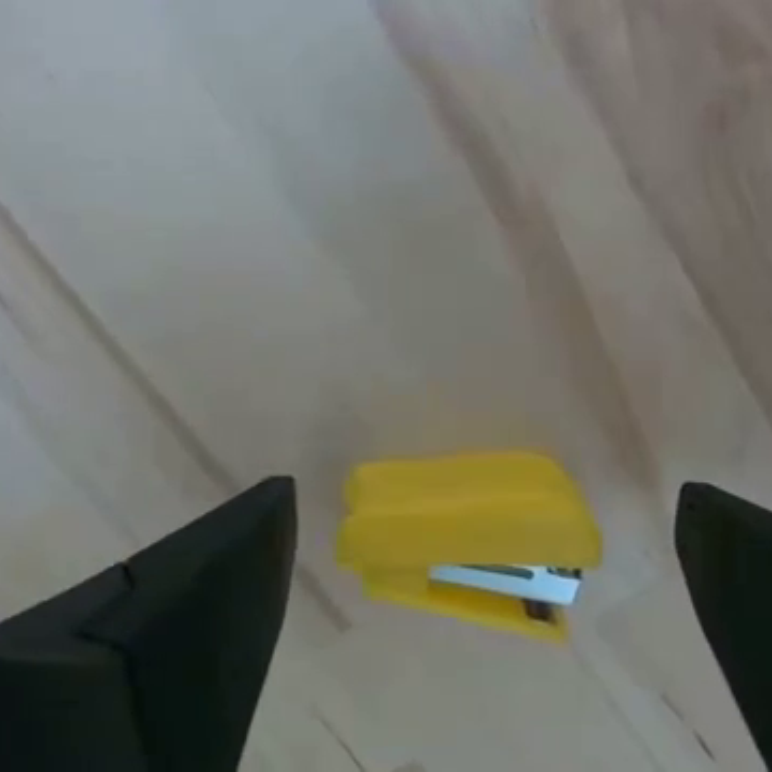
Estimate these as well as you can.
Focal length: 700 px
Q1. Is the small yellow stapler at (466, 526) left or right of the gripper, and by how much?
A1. My estimate is 0.004 m to the left.

